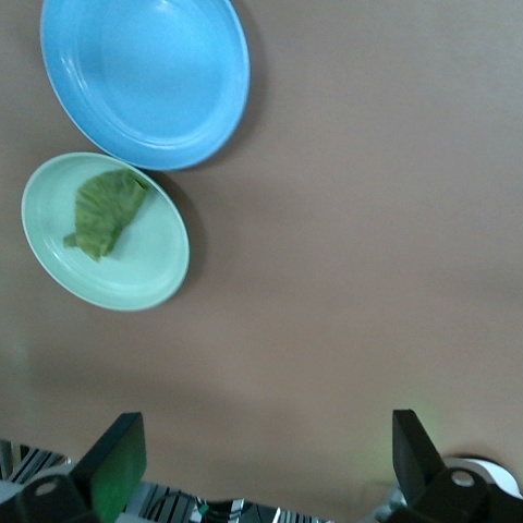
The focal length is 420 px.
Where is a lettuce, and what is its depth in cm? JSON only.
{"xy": [105, 213], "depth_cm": 46.8}
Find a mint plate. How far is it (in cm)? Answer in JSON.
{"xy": [159, 274], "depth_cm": 51.0}
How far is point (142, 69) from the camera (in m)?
0.409
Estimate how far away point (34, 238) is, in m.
0.491
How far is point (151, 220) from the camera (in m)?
0.484
